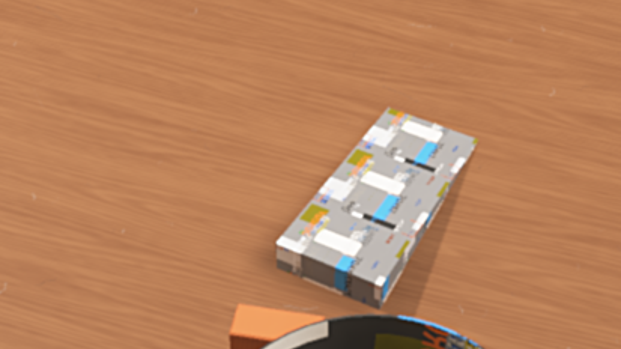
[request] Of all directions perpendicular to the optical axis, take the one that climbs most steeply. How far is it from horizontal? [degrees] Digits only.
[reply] 43
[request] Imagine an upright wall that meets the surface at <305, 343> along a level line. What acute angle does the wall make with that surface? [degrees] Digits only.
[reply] 3
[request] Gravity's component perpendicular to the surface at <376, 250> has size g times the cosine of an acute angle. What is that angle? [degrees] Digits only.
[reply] 8
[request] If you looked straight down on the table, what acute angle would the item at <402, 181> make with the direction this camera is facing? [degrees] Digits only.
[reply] 28
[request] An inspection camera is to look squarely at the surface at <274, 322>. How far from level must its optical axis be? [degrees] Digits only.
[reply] 90
